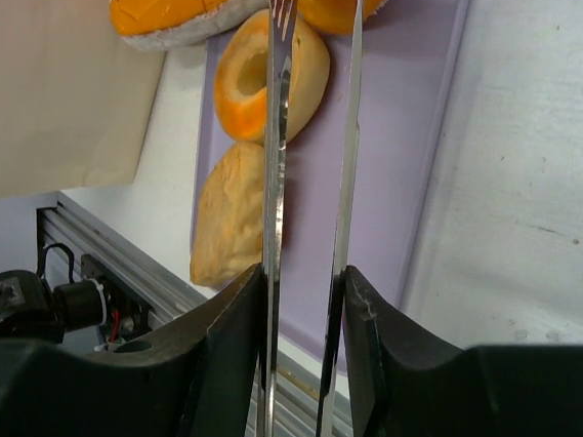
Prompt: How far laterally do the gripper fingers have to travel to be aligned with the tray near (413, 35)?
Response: It comes to 58 mm to the right.

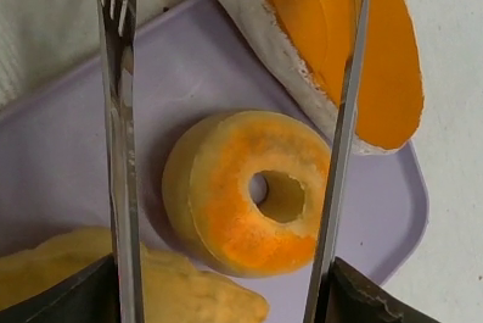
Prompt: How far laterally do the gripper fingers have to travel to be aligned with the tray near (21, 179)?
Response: It comes to 86 mm to the left.

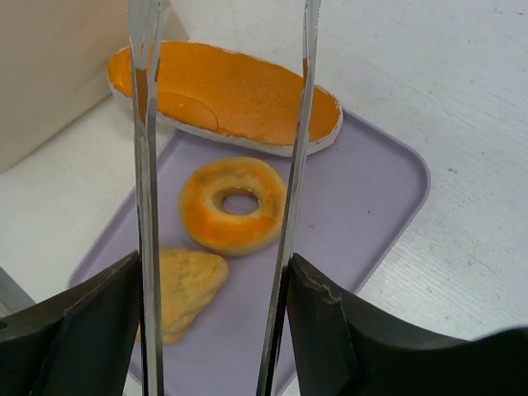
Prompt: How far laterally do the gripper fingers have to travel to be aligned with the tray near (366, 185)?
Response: It comes to 123 mm to the right.

